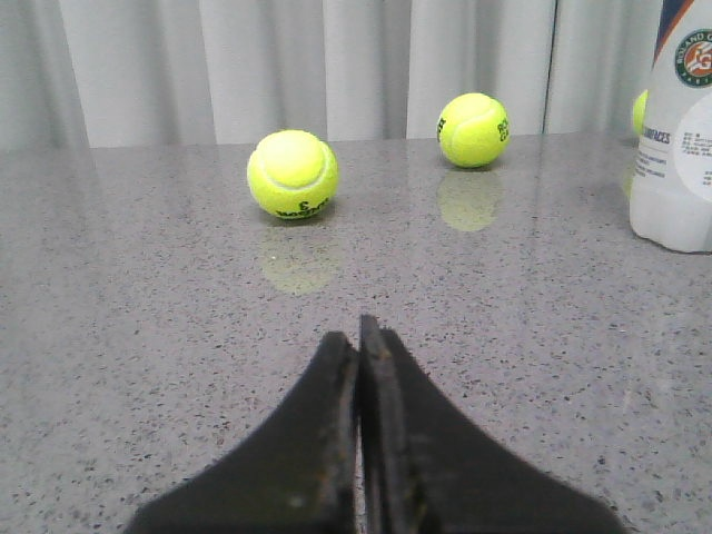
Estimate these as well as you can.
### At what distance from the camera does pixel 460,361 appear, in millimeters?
It's roughly 250 millimeters from the lens.

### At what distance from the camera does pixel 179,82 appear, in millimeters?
It's roughly 638 millimeters from the lens.

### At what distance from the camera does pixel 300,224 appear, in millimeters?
It's roughly 410 millimeters from the lens.

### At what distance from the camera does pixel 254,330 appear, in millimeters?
It's roughly 279 millimeters from the lens.

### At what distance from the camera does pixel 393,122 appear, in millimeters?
It's roughly 648 millimeters from the lens.

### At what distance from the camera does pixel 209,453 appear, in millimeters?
It's roughly 204 millimeters from the lens.

